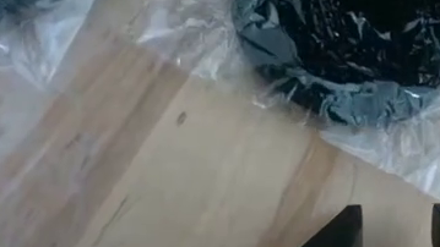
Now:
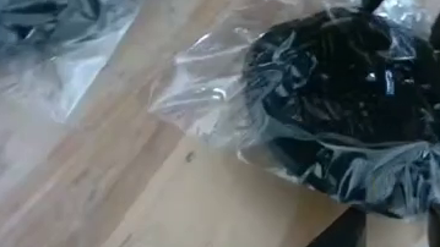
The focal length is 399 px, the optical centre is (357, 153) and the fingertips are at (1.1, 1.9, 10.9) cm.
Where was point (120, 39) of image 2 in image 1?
out of view
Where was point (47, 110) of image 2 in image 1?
[27, 76]
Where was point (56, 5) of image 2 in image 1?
out of view
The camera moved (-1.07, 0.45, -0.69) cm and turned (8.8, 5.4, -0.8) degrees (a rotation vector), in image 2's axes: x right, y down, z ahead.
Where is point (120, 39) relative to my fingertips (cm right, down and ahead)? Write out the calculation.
Same point in image 1: out of view, so can't triangulate
Estimated depth ≈ 11.2 cm
Right of the camera = (x - centre x) · depth / focal length = (120 - 357) · 11.2 / 399 = -6.7 cm
Down from the camera = (y - centre y) · depth / focal length = (39 - 153) · 11.2 / 399 = -3.2 cm
From the fingertips = (right, down, depth) - fingertips = (-6.7, -3.2, 11.2) - (1.1, 1.9, 10.9) = (-7.8, -5.1, 0.3) cm
Between the fingers? no
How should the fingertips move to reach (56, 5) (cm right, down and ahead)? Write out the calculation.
Same point in image 1: out of view, so can't triangulate
Estimated depth ≈ 9.6 cm
Right of the camera = (x - centre x) · depth / focal length = (56 - 357) · 9.6 / 399 = -7.2 cm
Down from the camera = (y - centre y) · depth / focal length = (5 - 153) · 9.6 / 399 = -3.6 cm
From the fingertips = (right, down, depth) - fingertips = (-7.2, -3.6, 9.6) - (1.1, 1.9, 10.9) = (-8.3, -5.5, -1.3) cm
Between the fingers? no
